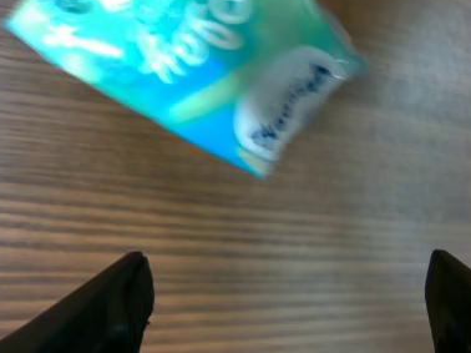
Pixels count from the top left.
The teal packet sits six centimetres from the gripper's fingertips.
